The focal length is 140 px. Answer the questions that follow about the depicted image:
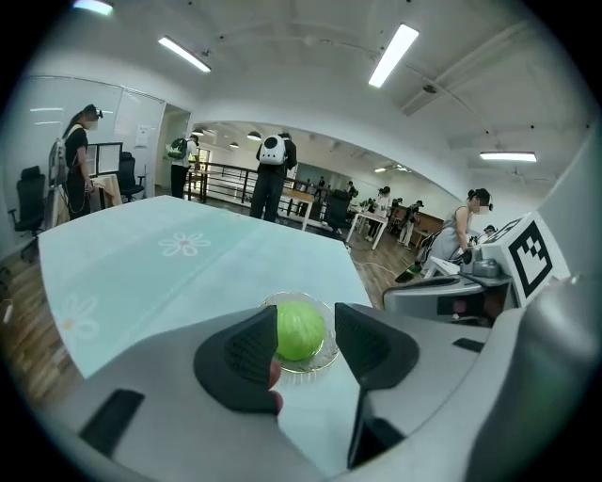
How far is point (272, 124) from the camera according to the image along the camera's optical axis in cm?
268.8

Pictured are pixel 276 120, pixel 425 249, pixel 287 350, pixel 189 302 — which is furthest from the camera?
pixel 276 120

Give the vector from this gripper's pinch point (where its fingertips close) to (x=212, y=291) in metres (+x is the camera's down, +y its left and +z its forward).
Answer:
(0.060, 0.203, 0.157)

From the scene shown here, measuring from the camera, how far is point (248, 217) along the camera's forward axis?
2.390ft

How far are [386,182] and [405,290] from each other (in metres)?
5.80

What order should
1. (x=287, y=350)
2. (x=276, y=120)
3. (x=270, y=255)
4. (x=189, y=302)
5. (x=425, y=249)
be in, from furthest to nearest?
1. (x=276, y=120)
2. (x=425, y=249)
3. (x=270, y=255)
4. (x=189, y=302)
5. (x=287, y=350)

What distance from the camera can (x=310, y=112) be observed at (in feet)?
8.26

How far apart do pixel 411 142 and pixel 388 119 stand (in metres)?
0.79

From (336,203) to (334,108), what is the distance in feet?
7.17

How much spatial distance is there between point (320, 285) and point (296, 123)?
138.69 inches

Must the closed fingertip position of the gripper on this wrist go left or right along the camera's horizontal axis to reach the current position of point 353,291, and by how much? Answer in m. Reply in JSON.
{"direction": "right", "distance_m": 0.140}

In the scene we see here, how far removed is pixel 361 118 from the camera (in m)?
2.47

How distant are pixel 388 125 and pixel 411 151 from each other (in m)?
0.83

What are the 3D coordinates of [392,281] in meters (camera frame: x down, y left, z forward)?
(0.677, -1.457, 2.021)

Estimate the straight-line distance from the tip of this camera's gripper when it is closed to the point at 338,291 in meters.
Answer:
0.30

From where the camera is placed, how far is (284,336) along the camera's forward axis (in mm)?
166

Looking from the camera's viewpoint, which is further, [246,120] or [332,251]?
[246,120]

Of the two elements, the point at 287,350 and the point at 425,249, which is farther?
the point at 425,249

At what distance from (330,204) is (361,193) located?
101.87 inches

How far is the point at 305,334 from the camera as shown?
0.17 metres

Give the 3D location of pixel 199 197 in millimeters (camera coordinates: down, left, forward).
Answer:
(-1086, 2649, 3129)

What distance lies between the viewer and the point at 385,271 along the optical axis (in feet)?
7.42

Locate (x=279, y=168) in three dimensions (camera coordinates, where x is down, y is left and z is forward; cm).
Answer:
(-84.7, 27.2, 159.7)

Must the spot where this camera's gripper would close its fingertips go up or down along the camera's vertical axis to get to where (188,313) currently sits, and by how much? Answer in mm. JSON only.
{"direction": "down", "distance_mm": 84}

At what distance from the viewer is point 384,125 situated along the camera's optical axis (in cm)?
247.6

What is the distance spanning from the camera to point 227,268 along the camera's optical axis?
345 mm
